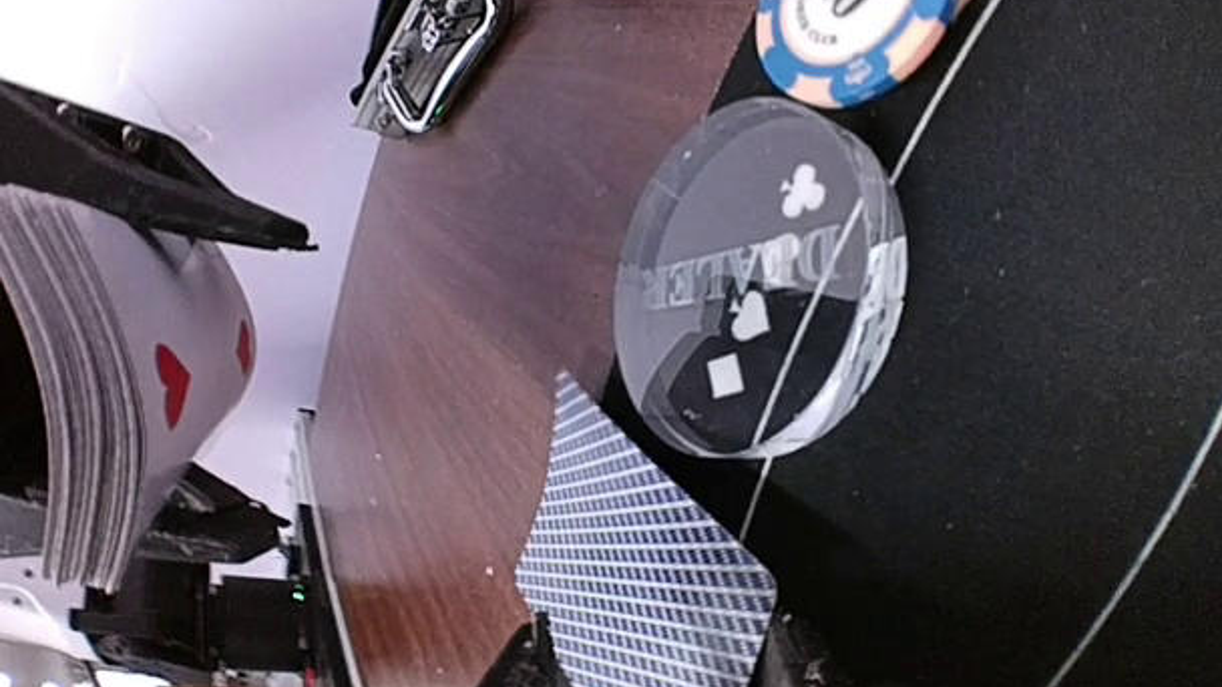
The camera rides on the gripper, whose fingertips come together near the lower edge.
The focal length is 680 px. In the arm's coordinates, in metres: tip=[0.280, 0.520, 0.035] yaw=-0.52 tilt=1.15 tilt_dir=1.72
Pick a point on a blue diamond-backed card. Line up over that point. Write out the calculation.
Blue diamond-backed card: pixel (654, 599)
Spot straight below the gripper: (729, 644)
Error right in the picture ≈ -0.020 m
Error up in the picture ≈ 0.007 m
Picture right, in the arm's axes = (cos(yaw), sin(yaw)) = (cos(-0.52), sin(-0.52)) = (0.868, -0.497)
Picture up, in the arm's axes = (-sin(yaw), cos(yaw)) = (0.497, 0.868)
Move = error right · picture right + error up · picture up = -0.020 · (0.868, -0.497) + 0.007 · (0.497, 0.868) = (-0.014, 0.016) m
Target = tip + move = (0.280, 0.520) + (-0.014, 0.016) = (0.266, 0.536) m
Length of the move = √((-0.014)² + 0.016²) = 0.021 m
Lined up already (within 0.02 m)? 0.021 ≥ 0.02, so no
